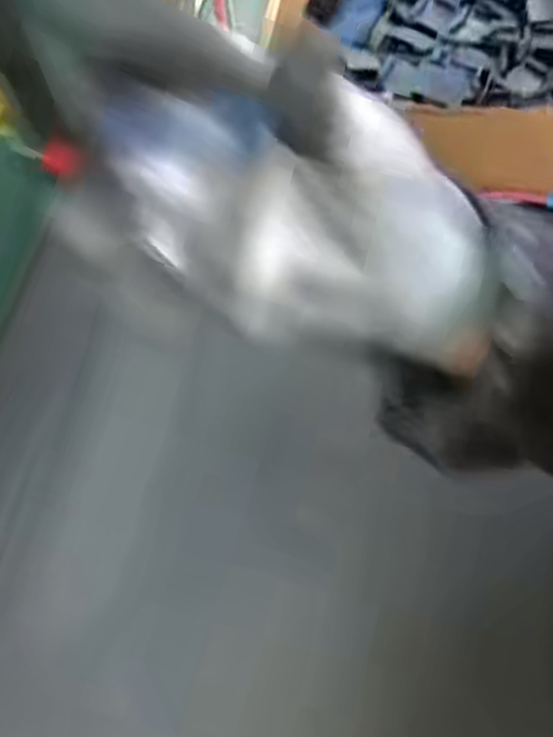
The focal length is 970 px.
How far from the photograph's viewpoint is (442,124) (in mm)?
557

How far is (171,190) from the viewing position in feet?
0.921

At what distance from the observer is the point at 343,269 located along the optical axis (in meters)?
0.308

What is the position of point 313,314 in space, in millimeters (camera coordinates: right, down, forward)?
(13, -18, 319)

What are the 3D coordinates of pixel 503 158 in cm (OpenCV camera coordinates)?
(14.0, -13.0, 57.8)

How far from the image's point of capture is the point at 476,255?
1.082 ft

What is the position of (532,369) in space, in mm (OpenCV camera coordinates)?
(92, 0, 340)

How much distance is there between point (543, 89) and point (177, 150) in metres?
0.439

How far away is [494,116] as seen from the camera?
1.806ft

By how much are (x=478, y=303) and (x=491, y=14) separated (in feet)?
1.450

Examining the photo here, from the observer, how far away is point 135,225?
28.8 centimetres

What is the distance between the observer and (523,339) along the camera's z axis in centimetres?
33.2

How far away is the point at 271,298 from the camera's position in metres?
0.316

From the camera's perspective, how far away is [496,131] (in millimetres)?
560
